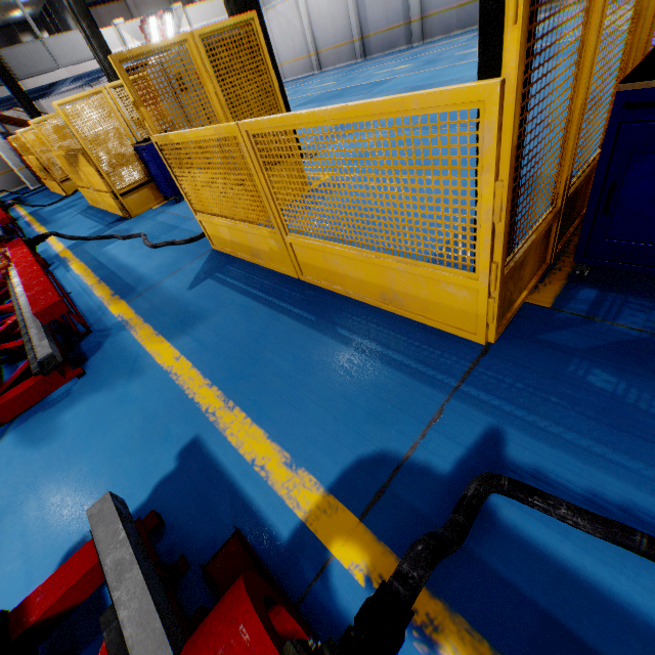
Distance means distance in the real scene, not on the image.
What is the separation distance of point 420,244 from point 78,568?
137 inches

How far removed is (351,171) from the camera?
221 inches

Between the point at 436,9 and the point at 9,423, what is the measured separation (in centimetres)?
2258

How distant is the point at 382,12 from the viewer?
699 inches

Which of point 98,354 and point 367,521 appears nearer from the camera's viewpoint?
point 367,521

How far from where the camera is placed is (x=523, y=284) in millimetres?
2336

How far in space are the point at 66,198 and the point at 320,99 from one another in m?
10.3

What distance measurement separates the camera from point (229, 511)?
6.16ft

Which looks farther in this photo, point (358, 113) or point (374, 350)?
point (374, 350)

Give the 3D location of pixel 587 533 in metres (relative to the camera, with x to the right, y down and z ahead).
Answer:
(1.09, 0.86, 1.37)

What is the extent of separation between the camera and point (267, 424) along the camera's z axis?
2.25 metres

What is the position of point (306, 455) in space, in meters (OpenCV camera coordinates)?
(-0.13, 0.78, 2.00)

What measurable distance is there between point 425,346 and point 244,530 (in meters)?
1.62

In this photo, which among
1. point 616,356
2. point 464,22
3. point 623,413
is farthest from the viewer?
point 464,22

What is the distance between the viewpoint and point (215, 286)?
3.93m

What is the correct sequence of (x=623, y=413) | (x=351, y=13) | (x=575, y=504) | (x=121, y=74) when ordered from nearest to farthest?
1. (x=575, y=504)
2. (x=623, y=413)
3. (x=121, y=74)
4. (x=351, y=13)

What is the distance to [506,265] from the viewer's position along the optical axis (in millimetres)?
1950

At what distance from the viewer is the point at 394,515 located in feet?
5.36

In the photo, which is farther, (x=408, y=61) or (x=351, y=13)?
(x=351, y=13)

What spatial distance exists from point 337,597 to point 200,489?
103cm

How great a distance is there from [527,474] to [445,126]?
20.8 feet

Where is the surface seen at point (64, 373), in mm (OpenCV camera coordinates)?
(-2627, 456, 3277)

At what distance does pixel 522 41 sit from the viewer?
1202mm
